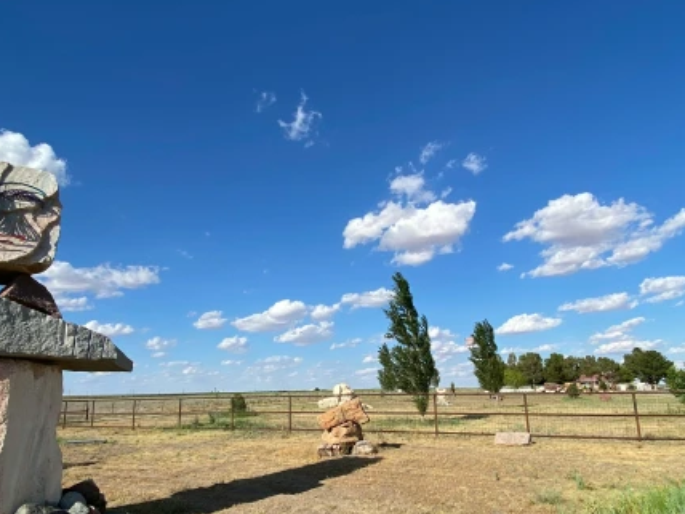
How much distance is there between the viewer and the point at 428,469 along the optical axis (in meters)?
12.0

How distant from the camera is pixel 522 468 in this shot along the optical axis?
11.9 meters

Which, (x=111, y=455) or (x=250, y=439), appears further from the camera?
(x=250, y=439)

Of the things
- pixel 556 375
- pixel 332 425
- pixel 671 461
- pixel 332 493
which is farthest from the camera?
pixel 556 375

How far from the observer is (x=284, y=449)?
16.5m

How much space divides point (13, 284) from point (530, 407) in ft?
110

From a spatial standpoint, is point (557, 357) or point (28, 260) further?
point (557, 357)

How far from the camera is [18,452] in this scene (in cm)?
666

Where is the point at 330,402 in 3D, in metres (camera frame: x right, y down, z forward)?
(-0.37, 4.61, 16.98)

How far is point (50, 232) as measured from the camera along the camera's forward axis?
752 cm

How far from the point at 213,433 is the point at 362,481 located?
1261cm

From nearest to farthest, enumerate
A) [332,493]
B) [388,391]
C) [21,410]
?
[21,410] → [332,493] → [388,391]

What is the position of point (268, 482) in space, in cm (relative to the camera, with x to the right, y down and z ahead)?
(-151, 462, 1093)

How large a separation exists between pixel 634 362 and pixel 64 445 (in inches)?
2759

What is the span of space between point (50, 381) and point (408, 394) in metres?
26.2

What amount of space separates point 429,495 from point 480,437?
9.73 meters

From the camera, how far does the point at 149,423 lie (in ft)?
103

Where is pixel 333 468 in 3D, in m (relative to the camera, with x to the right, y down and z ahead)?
(-0.21, 5.02, 12.72)

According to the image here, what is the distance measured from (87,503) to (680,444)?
1526 cm

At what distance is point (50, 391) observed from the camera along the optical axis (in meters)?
7.43

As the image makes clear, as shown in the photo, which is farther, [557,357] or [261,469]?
[557,357]

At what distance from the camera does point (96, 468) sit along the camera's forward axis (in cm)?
1329

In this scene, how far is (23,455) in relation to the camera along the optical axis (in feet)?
22.1
